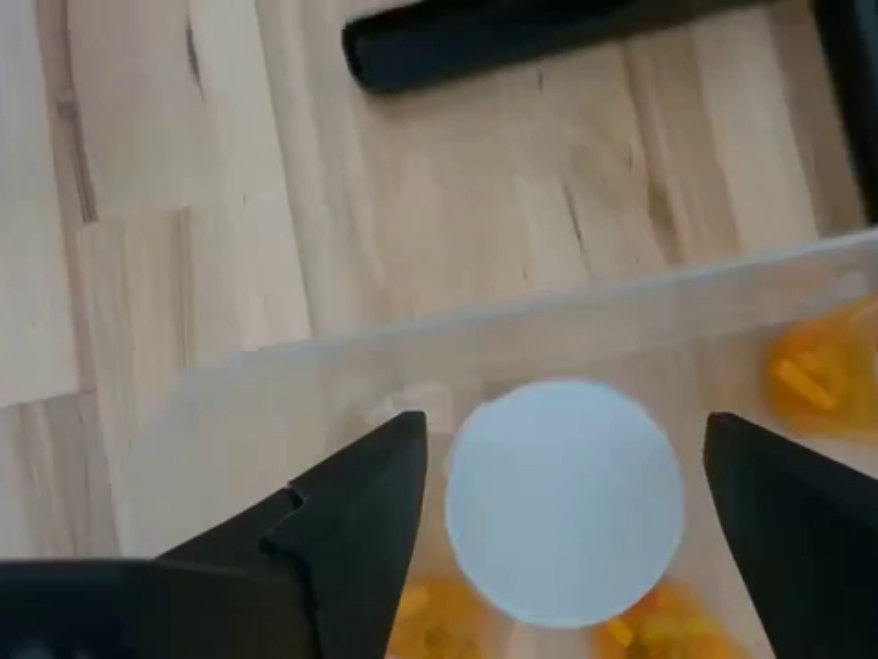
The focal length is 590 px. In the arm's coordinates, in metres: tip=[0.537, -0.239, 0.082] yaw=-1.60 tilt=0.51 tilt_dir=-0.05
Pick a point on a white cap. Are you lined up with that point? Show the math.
White cap: pixel (564, 500)
Going straight down, the gripper lands at: (577, 434)
Offset right in the image ≈ -0.003 m
Offset up in the image ≈ -0.012 m
Image right, in the arm's axes = (cos(yaw), sin(yaw)) = (cos(-1.60), sin(-1.60)) = (-0.029, -1.000)
Image up, in the arm's axes = (-sin(yaw), cos(yaw)) = (1.000, -0.029)
Move = offset right × image right + offset up × image up = -0.003 × (-0.029, -1.000) + (-0.012) × (1.000, -0.029) = (-0.012, 0.003) m
Target = tip + move = (0.537, -0.239) + (-0.012, 0.003) = (0.525, -0.236) m
Length of the move = √((-0.012)² + 0.003²) = 0.012 m
Lined up (within 0.02 m)? 0.012 < 0.02, so yes
